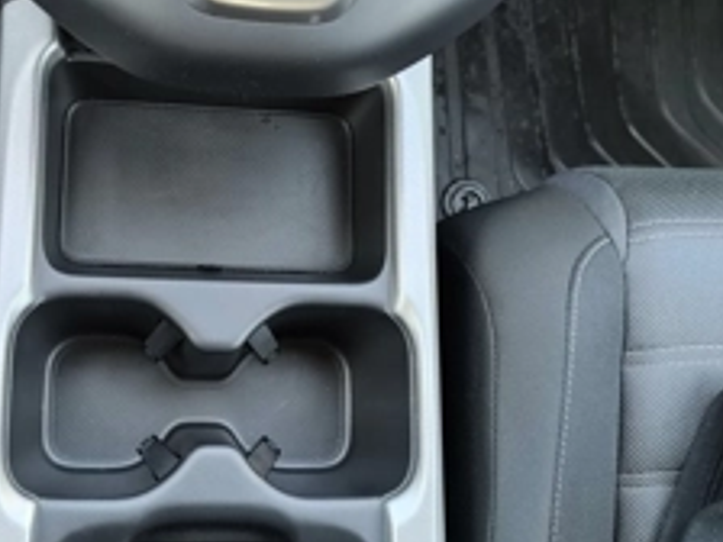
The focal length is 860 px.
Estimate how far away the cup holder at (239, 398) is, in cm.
47.4
